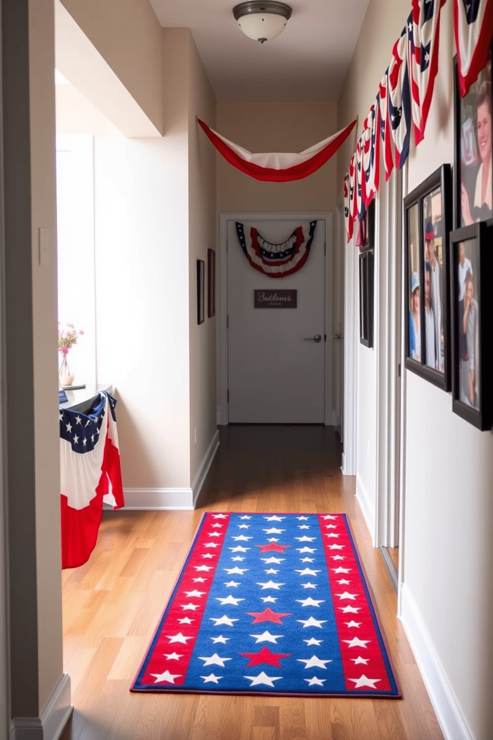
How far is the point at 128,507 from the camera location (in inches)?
194

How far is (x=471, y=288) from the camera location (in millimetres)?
1887

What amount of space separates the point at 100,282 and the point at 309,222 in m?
3.08

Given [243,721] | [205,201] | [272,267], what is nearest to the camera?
[243,721]

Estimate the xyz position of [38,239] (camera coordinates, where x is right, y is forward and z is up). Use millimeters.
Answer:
(-599, 2232, 375)

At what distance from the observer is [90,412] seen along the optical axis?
166 inches

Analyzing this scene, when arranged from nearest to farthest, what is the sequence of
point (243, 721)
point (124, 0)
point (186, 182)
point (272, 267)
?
point (243, 721), point (124, 0), point (186, 182), point (272, 267)

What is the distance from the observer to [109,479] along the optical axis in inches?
179

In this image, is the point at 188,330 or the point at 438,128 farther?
the point at 188,330

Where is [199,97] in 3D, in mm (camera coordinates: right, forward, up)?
(-332, 5438, 1908)

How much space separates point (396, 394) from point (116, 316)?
1.85 metres

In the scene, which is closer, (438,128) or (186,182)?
(438,128)

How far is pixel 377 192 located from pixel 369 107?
56cm

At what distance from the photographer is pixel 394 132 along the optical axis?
2980 millimetres

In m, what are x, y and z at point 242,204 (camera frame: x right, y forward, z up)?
(-0.04, 7.34, 1.57)

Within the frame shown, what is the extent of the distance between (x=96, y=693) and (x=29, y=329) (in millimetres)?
1291

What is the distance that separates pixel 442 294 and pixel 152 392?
2821 mm

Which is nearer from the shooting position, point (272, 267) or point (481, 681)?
point (481, 681)

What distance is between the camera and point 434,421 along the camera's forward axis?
2576 millimetres

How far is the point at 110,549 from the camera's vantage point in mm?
4129

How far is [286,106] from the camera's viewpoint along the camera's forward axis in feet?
23.3

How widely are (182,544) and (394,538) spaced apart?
1.13 metres

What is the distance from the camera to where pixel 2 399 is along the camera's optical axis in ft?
7.09
